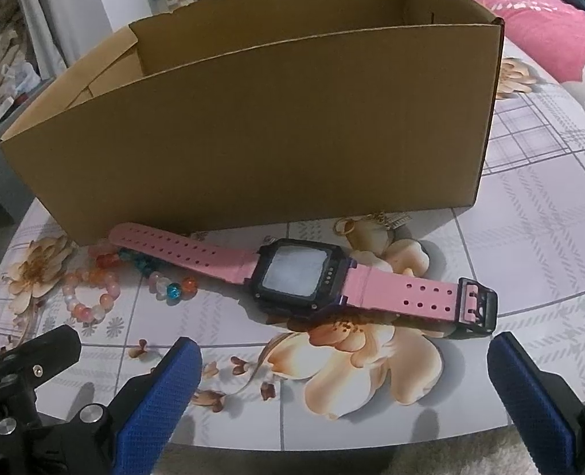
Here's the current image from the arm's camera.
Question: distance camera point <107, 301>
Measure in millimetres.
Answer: 211 millimetres

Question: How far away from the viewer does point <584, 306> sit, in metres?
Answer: 0.128 metres

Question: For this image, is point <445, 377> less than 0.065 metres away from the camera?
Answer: no

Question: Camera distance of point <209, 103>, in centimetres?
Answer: 15.6 centimetres

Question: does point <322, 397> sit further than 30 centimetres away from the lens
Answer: no

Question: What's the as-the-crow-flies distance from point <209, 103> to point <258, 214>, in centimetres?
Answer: 7.9 centimetres

